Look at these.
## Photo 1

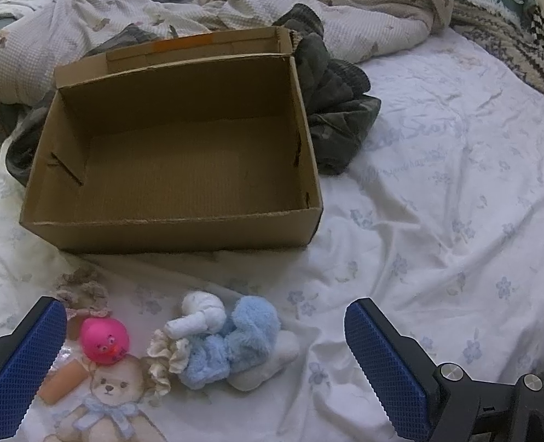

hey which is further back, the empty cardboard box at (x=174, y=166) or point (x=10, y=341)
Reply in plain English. The empty cardboard box at (x=174, y=166) is the more distant one.
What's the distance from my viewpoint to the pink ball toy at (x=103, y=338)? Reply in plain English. Maybe 24 centimeters.
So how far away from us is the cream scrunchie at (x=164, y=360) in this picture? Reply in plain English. About 23 centimeters from the camera.
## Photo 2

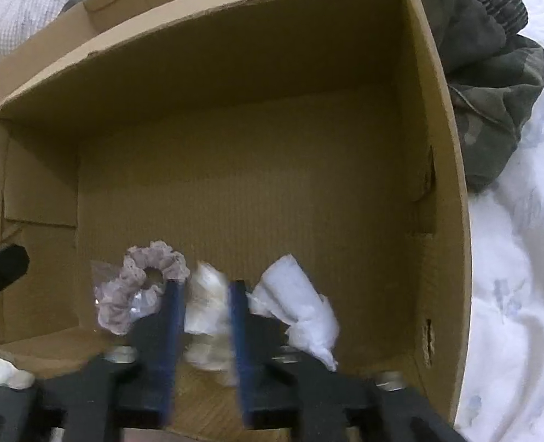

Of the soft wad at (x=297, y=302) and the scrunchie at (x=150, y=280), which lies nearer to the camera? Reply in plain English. The soft wad, I think.
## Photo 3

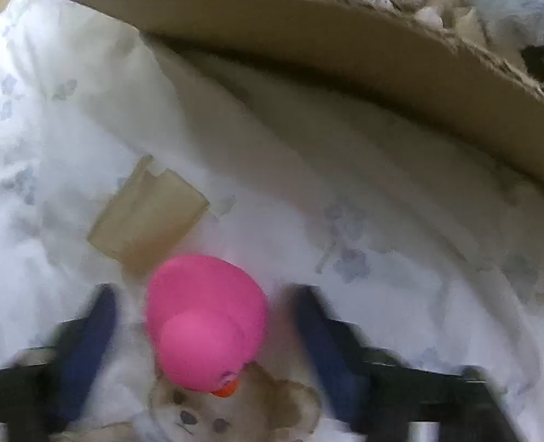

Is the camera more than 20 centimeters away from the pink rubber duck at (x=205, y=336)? Nope
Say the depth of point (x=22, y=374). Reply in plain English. That's 6 centimeters.
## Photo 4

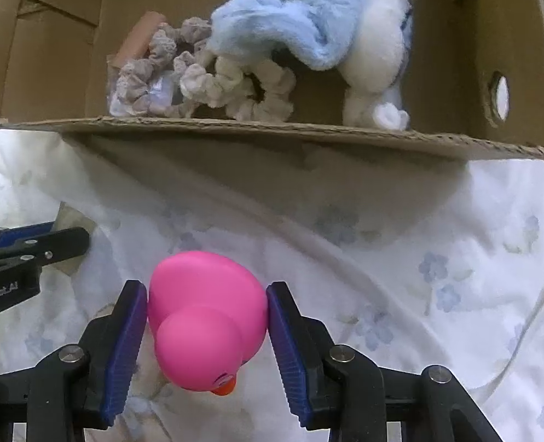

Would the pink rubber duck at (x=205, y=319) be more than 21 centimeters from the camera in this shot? Nope
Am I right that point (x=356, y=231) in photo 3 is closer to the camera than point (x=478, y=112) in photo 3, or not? Nope
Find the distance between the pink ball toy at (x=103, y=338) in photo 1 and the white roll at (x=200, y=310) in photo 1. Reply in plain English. Looks like 9 centimeters.
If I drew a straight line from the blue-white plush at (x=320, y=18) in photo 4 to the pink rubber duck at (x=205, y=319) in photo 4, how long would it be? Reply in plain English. Just about 13 centimeters.
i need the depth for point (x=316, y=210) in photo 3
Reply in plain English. Depth: 13 centimeters.
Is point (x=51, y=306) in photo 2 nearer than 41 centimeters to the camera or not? Yep
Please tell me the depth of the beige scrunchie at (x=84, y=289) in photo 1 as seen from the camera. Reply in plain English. Around 30 centimeters.
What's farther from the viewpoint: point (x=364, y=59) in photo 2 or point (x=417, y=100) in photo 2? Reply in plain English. Point (x=364, y=59) in photo 2 is further.
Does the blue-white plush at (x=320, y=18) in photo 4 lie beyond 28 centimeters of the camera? Nope
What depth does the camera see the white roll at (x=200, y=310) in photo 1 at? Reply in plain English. 25 centimeters, roughly.
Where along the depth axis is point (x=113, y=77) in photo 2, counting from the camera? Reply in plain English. I'd say 17 centimeters.
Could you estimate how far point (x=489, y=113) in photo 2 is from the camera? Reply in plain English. Looks like 17 centimeters.
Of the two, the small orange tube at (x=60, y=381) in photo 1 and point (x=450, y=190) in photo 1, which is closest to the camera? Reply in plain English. The small orange tube at (x=60, y=381) in photo 1 is closest.
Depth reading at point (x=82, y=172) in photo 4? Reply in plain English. Around 21 centimeters.
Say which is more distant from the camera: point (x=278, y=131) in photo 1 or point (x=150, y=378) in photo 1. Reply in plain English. I'd go with point (x=278, y=131) in photo 1.
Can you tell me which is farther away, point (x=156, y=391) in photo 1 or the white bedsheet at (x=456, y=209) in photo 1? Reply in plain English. That would be the white bedsheet at (x=456, y=209) in photo 1.
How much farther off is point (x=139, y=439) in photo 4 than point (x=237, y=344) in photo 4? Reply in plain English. 7 centimeters.
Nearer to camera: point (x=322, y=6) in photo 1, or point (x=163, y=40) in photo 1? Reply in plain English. Point (x=163, y=40) in photo 1.
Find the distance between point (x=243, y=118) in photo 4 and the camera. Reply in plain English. Estimated at 19 centimeters.
